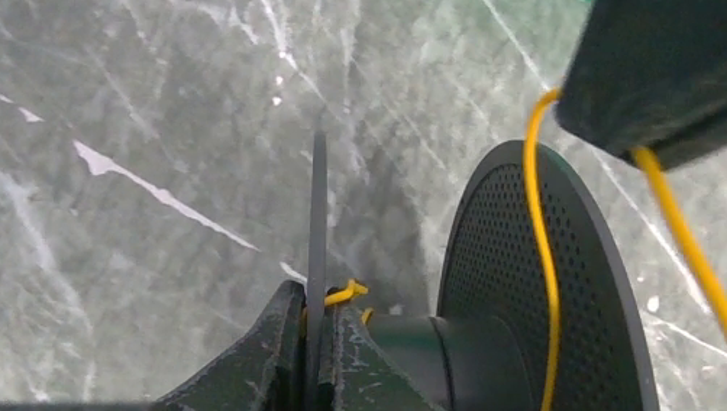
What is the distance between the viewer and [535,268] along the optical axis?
16.9 centimetres

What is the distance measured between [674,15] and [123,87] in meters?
0.278

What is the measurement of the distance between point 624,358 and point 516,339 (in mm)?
51

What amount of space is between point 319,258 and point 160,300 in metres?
0.189

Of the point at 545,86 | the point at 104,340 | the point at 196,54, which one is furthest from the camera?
the point at 545,86

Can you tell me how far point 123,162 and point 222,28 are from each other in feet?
0.273

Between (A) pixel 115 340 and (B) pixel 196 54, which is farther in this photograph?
(B) pixel 196 54

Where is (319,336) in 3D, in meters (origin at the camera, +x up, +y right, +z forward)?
(-0.024, -0.008, 0.111)

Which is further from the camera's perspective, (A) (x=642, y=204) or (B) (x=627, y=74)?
(A) (x=642, y=204)

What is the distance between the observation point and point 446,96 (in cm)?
33.2

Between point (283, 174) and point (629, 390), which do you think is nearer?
point (629, 390)

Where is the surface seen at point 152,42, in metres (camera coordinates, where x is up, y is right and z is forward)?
(0.080, -0.104, 0.308)

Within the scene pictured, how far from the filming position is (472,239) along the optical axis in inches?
8.38

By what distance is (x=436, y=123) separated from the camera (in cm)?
32.9

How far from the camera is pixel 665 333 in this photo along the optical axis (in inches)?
13.35

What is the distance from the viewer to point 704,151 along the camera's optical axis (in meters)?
0.080

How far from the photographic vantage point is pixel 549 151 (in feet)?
0.565

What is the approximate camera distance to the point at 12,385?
10.97 inches

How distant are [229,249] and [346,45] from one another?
0.395ft

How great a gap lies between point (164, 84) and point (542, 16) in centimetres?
20.4

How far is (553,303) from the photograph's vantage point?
15.7cm

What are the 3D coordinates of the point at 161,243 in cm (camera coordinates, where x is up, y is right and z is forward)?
(-1.9, -9.7, 29.8)

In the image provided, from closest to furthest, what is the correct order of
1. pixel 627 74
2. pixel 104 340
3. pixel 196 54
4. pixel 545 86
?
1. pixel 627 74
2. pixel 104 340
3. pixel 196 54
4. pixel 545 86
